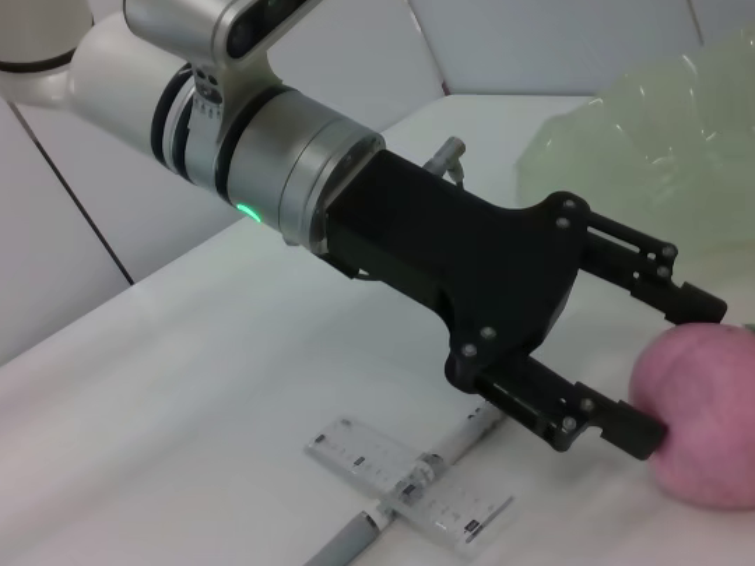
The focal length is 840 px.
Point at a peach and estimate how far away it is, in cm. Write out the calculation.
Pixel: (737, 433)
Endpoints: (731, 326), (731, 509)
Span in pixels = 509 - 326 = 183 px
Actual span: about 6.2 cm
Distance from the camera = focal length * actual span / span in pixels = 840 * 6.2 / 183 = 28.5 cm
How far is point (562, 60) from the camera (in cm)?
76.1
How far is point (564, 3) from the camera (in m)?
0.715
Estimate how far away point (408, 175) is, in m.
0.312
